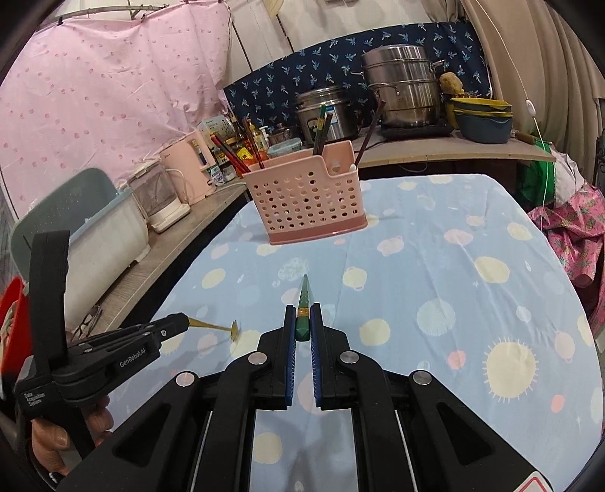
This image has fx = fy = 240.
the pink basket at 305,195 breadth	18.0cm
the pink basket at 305,195 distance to camera	37.2cm
